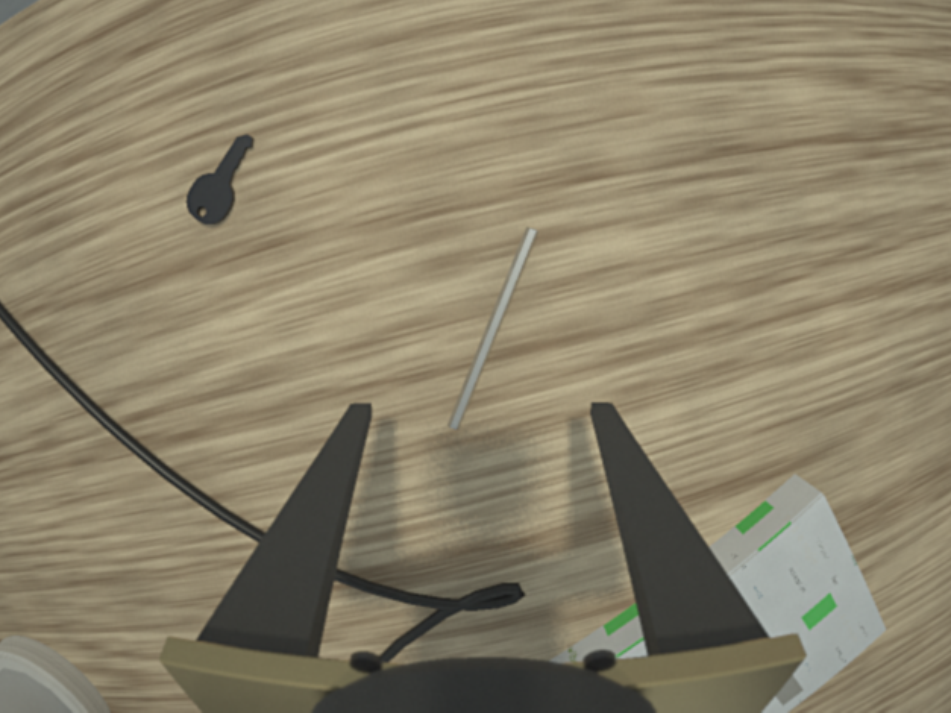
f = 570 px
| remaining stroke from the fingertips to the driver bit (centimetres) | 4.8 |
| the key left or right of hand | left |
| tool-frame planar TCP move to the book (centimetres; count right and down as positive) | (13.5, 10.6) |
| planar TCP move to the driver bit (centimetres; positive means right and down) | (0.4, -0.2) |
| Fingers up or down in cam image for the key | up |
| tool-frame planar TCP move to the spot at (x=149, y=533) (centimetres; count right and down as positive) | (-15.0, 8.1) |
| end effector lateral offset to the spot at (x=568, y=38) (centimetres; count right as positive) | 3.3 |
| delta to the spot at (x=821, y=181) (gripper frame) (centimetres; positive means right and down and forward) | (14.7, -5.6, 8.0) |
